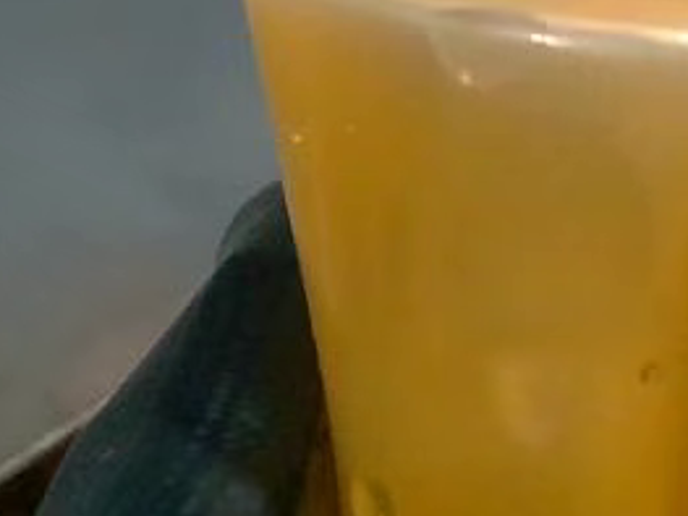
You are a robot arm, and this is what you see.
Let me know the depth of the surface at 299,237. Give it in centimeters.
6.2 centimetres

Let me know the depth of the surface at 194,420. Give it in centimeters.
6.1 centimetres

Let me know the depth of the surface at 281,373. Give it in centimeters.
6.4 centimetres

Let me know the depth of the surface at 257,375. Give it in centimeters.
6.3 centimetres

Let me know the depth of the surface at 158,357. Give it in centimeters.
6.7 centimetres

Let me know the depth of the surface at 487,483. Give it in centimeters.
6.2 centimetres

